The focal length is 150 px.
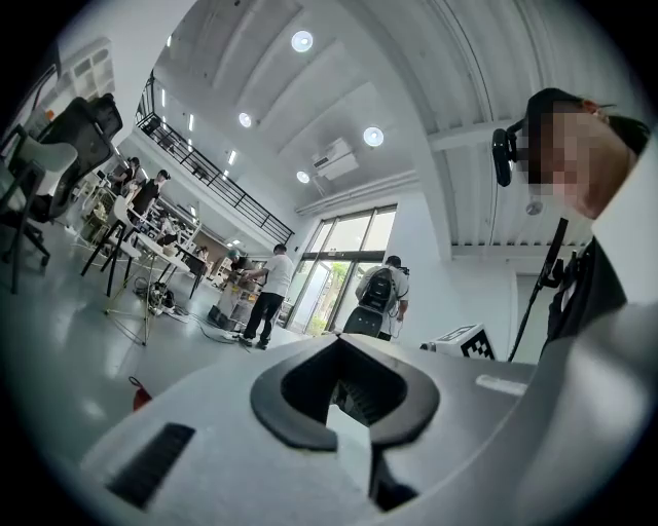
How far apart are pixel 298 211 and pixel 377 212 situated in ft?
11.466

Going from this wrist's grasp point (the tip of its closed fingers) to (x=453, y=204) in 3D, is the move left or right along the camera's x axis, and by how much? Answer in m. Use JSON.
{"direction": "right", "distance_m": 1.666}

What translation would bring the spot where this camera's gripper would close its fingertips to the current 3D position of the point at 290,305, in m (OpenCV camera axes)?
(-1.399, 1.478, 4.708)

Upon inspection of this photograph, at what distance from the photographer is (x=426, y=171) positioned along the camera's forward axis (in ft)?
4.467

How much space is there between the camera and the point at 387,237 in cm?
377.4

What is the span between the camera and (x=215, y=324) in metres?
1.855

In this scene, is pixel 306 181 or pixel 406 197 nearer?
pixel 406 197

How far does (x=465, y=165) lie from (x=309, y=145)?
15.494 ft

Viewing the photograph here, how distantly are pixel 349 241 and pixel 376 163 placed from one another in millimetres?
2530

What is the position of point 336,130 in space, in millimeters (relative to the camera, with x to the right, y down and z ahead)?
(92, -3673, 3736)

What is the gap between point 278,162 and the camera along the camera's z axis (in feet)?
17.724

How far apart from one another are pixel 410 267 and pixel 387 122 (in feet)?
11.561

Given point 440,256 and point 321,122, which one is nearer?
point 440,256

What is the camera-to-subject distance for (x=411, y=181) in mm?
3556

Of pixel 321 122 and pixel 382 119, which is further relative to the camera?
pixel 321 122

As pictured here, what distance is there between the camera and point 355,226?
4.778 m

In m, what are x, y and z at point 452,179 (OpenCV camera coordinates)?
(1.448, -0.964, 1.494)

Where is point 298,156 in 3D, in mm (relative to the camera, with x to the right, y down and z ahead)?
(-1248, -3659, 4932)

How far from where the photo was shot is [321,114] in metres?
3.354

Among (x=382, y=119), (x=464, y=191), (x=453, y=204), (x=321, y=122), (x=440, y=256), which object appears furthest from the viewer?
(x=321, y=122)

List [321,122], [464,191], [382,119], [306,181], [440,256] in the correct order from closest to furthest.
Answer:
1. [464,191]
2. [440,256]
3. [382,119]
4. [321,122]
5. [306,181]

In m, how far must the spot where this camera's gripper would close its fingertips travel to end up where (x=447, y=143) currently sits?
1.837

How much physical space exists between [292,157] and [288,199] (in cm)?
180.8

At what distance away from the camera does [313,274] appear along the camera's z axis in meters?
4.947

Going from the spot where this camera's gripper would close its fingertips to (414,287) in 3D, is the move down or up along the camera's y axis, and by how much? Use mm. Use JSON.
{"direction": "down", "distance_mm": 464}

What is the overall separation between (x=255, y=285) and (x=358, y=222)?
355.6cm

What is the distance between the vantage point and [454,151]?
120.1 centimetres
